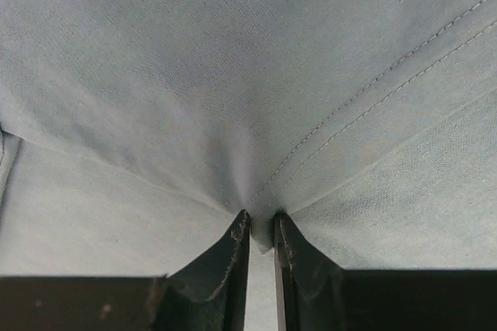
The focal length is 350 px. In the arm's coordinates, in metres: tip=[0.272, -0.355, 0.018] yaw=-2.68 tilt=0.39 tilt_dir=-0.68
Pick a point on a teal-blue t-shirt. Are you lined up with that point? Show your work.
Teal-blue t-shirt: at (254, 66)
Going straight down, the gripper lands at: (264, 218)
Error right in the image ≈ -0.002 m
Error up in the image ≈ 0.065 m
Image right, in the arm's axes = (cos(yaw), sin(yaw)) = (cos(-2.68), sin(-2.68)) = (-0.895, -0.445)
Image up, in the arm's axes = (-sin(yaw), cos(yaw)) = (0.445, -0.895)
Move = error right × image right + error up × image up = -0.002 × (-0.895, -0.445) + 0.065 × (0.445, -0.895) = (0.031, -0.057) m
Goal = tip + move = (0.272, -0.355) + (0.031, -0.057) = (0.303, -0.412) m
Length of the move = √(0.031² + (-0.057)²) = 0.065 m
Lined up (within 0.02 m)? 0.065 ≥ 0.02, so no
